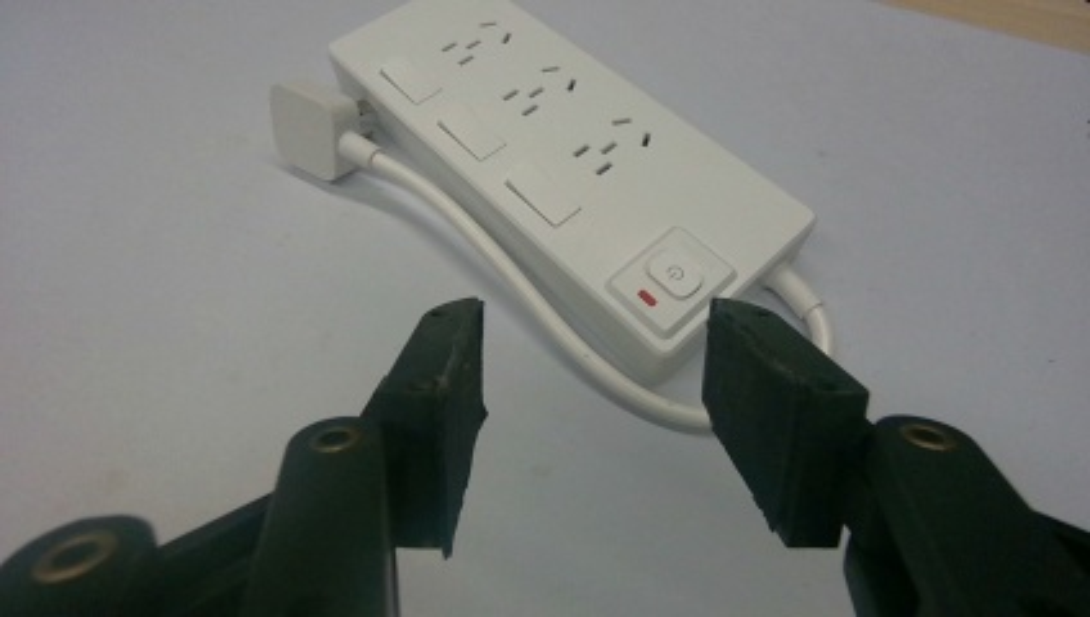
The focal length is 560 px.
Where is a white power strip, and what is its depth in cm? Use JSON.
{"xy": [574, 165], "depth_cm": 21.7}
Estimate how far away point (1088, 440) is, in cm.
18.6
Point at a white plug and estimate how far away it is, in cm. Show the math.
Position in the image: (309, 127)
Edges: (314, 86), (314, 176)
Apparent span = 176 - 86 = 90 px
Actual span ~ 3.7 cm
Distance from the camera = focal length * actual span / apparent span = 560 * 3.7 / 90 = 23.0 cm
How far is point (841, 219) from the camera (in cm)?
23.2
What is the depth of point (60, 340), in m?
0.214
